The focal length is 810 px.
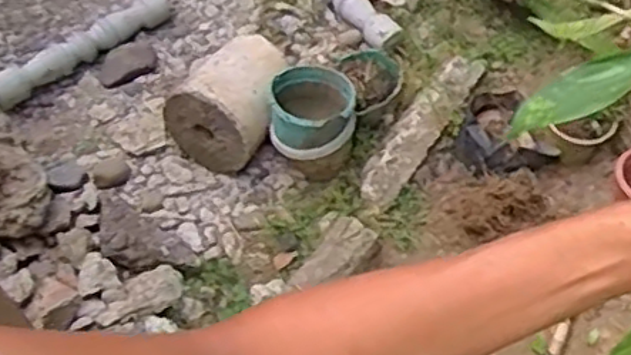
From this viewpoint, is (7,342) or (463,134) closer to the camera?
(7,342)

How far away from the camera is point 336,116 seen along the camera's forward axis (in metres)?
1.549

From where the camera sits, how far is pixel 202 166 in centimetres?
169.8

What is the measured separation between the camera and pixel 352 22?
1.907m

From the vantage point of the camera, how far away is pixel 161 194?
1.652 meters

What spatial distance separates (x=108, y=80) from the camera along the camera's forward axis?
1766 mm

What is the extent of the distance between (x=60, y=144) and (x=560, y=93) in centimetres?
145.5

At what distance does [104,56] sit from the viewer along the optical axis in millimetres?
1777

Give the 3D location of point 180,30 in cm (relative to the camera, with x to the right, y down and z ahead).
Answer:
(-31.4, -34.0, 187.3)

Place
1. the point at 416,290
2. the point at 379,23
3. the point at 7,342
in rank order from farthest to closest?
the point at 379,23 > the point at 416,290 > the point at 7,342

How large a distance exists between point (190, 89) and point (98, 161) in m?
0.274

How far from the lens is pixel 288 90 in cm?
158.9

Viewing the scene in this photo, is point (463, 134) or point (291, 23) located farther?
point (291, 23)

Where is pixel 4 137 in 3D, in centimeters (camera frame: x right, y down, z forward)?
(-61.2, -7.9, 159.6)

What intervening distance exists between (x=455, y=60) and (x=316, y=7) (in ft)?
1.249

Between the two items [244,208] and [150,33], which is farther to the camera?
[150,33]

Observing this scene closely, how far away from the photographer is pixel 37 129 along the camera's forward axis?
1.710 meters

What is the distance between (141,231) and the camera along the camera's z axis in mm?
1577

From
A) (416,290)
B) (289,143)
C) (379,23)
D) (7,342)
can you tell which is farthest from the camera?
(379,23)

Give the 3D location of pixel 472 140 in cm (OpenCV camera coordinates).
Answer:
(32.3, -7.6, 166.9)

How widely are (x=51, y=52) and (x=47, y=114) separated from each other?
0.452ft

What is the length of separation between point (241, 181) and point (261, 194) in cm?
5.3

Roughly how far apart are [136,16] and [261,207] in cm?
55.6
